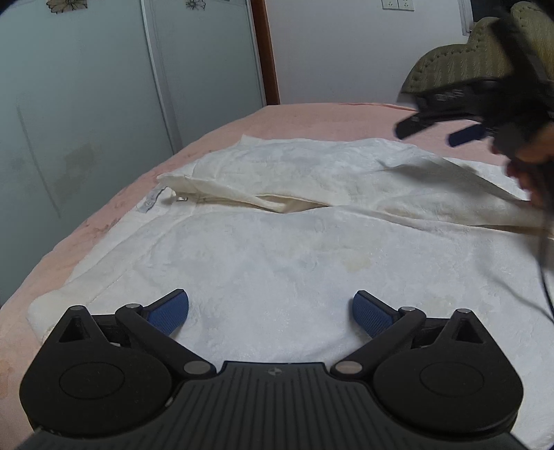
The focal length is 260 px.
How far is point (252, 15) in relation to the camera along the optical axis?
3.770 ft

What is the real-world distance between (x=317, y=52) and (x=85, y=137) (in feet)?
4.21

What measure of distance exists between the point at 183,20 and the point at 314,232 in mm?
1132

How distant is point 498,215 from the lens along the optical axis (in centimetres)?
16.5

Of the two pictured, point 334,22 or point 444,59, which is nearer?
point 444,59

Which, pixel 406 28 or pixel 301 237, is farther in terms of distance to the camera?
pixel 406 28

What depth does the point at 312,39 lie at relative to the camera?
3.909 feet

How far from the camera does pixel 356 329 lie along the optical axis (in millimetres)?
120

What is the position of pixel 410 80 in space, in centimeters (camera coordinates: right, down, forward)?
(71.7, -80.5, 107.4)

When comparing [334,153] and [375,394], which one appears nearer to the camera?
[375,394]

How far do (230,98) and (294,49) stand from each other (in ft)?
1.80

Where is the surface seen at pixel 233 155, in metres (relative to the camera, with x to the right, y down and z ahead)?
(-0.044, -0.083, 0.271)

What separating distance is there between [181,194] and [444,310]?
0.25 meters

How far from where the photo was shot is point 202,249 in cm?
18.0

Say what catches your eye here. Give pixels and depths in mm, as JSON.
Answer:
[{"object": "white pants", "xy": [277, 249], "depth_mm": 172}, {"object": "pink bed cover", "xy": [311, 117], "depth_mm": 532}]

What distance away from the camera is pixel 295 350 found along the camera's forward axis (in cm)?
11.5

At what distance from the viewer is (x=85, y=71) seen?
19.89 inches

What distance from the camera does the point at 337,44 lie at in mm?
1152
